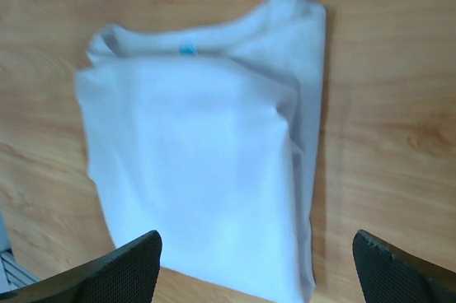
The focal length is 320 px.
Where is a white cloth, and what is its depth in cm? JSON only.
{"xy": [202, 115], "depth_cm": 23.8}
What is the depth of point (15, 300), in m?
0.072
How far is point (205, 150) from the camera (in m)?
0.247
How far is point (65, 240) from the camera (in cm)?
49.2
